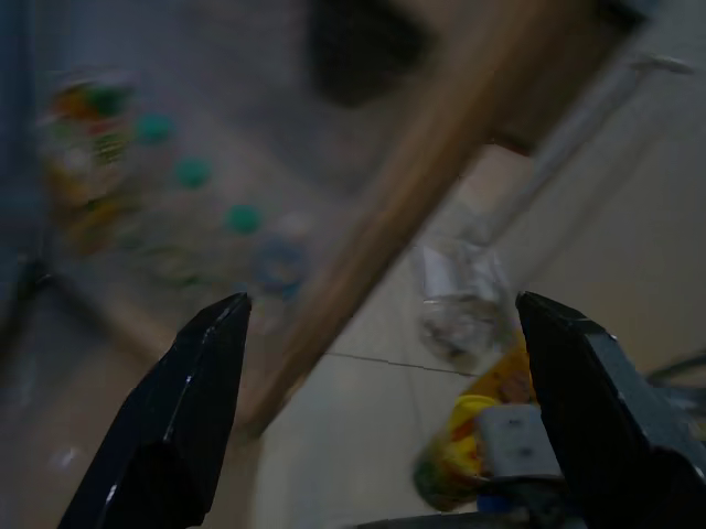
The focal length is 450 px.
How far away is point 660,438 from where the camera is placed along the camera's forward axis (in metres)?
0.065

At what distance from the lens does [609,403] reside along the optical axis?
7.3 cm

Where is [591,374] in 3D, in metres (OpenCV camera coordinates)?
(0.041, 0.019, 0.078)

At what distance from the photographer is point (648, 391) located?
2.83 inches

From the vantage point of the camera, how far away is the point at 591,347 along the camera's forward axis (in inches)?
3.17

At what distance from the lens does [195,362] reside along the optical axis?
0.078 m

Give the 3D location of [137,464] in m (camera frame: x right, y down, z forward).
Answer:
(-0.031, 0.029, 0.064)

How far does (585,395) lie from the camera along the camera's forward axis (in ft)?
0.260

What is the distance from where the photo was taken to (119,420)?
0.068m

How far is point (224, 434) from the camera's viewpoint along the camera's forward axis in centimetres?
9.1

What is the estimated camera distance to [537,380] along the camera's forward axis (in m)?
0.100

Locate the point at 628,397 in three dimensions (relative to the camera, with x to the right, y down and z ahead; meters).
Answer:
(0.043, 0.021, 0.071)
